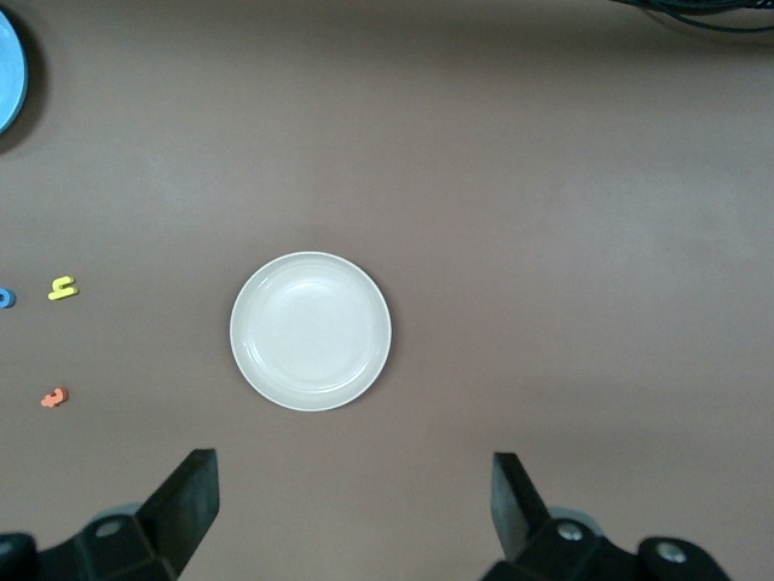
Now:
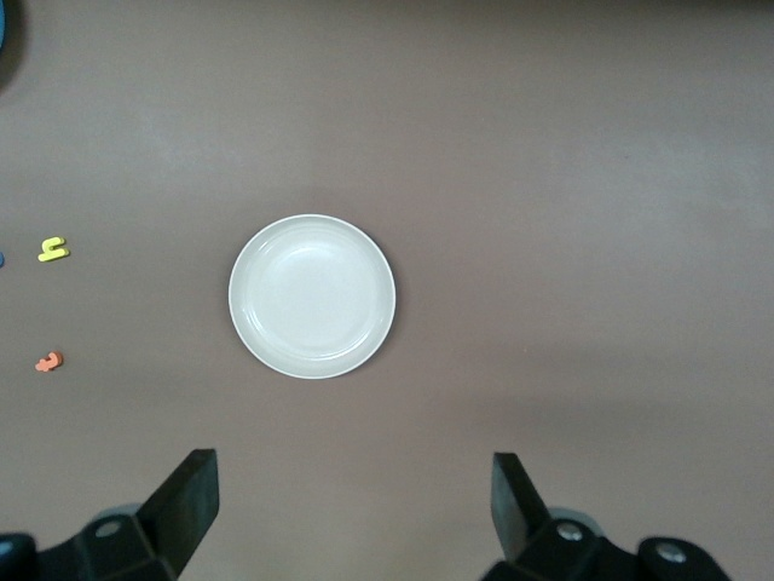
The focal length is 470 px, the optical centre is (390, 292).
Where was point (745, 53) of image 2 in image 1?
[714, 97]
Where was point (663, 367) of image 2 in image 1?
[655, 394]
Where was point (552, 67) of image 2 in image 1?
[534, 111]
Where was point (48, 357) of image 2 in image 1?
[54, 393]
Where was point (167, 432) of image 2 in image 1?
[168, 466]
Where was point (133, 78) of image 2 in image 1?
[143, 127]
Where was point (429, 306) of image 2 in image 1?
[424, 338]
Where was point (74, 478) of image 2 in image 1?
[75, 514]
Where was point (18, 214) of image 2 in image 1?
[31, 255]
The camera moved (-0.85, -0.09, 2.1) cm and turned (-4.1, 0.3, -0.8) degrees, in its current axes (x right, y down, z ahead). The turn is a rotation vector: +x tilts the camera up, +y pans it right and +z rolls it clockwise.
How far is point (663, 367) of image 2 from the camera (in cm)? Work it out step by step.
Match in image 1: (655, 394)
Lens distortion: small
Without the rotation = (655, 394) rotated by (4.1, -0.3, 0.8) degrees = (647, 363)
Shift in x = 647 − 663 = -16 px
Pixels from centre = 647 − 390 = 257 px
Depth = (focal length × move right − pixels from centre × move ahead) / shift = (470 × (-0.85) − 257 × 2.1) / (-16) = (-399.5 − 539.7) / (-16) = -939.2 / (-16) = 58.7 cm
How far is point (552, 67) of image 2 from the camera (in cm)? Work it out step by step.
Match in image 1: (534, 111)
Lens distortion: small
Without the rotation = (534, 111) rotated by (4.1, -0.3, 0.8) degrees = (539, 74)
Shift in x = 539 − 552 = -13 px
Pixels from centre = 539 − 390 = 149 px
Depth = (focal length × move right − pixels from centre × move ahead) / shift = (470 × (-0.85) − 149 × 2.1) / (-13) = (-399.5 − 312.9) / (-13) = -712.4 / (-13) = 54.8 cm
